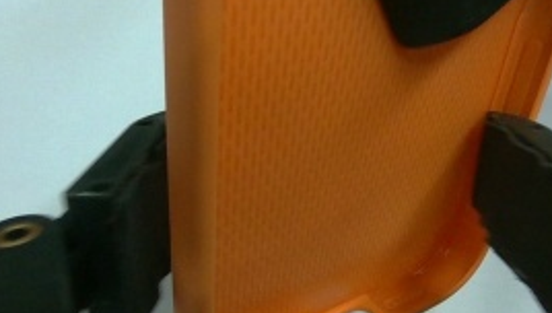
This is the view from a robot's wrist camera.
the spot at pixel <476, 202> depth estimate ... 0.10 m
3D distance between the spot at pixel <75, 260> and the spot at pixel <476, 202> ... 0.08 m
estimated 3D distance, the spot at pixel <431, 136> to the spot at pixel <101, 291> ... 0.06 m
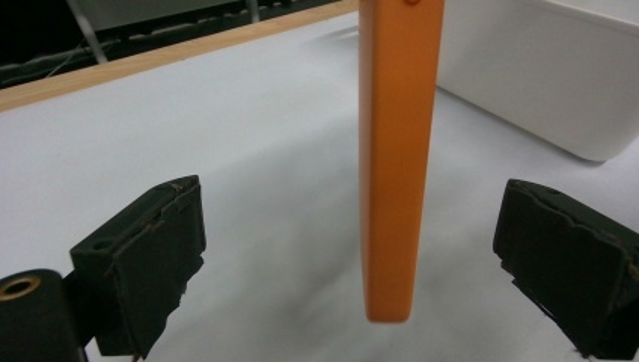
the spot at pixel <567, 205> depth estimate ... 0.08 m
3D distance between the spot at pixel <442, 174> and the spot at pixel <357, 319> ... 0.12 m
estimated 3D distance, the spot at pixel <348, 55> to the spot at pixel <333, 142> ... 0.16 m
